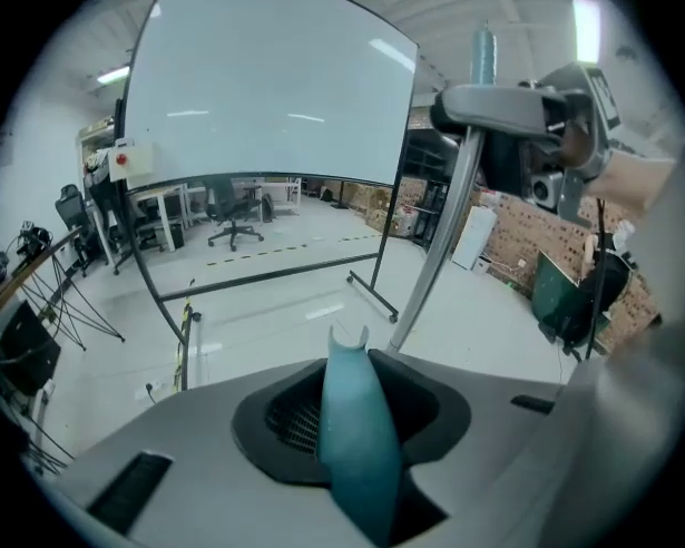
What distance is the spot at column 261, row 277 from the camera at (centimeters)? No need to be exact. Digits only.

73

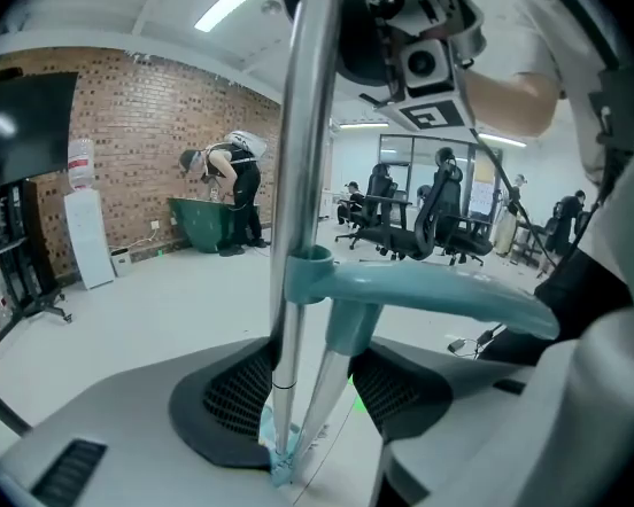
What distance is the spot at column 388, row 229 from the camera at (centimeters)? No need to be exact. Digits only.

123

